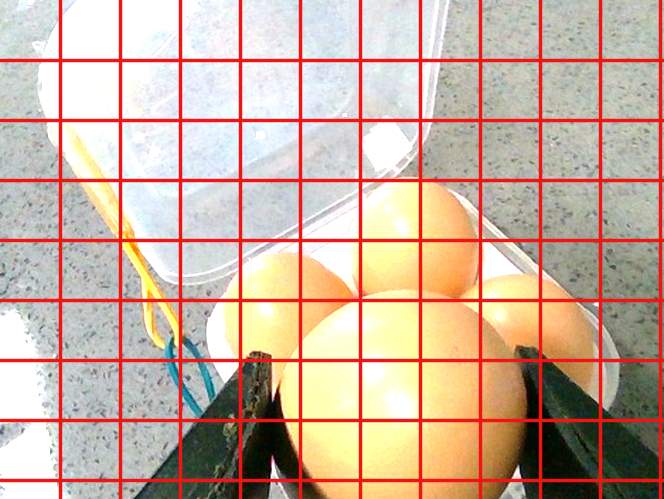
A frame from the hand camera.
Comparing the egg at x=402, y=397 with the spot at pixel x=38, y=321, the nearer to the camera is the egg at x=402, y=397.
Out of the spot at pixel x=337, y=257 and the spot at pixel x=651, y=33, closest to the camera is the spot at pixel x=337, y=257.
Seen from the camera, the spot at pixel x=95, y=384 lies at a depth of 8.5 inches.
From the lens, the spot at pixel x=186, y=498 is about 2.6 inches away.
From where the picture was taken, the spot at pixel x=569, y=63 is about 11.2 inches away.
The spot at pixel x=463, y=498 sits 3.1 inches from the camera.
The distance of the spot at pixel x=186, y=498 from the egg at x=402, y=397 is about 1.2 inches.
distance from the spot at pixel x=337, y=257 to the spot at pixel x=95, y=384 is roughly 4.3 inches
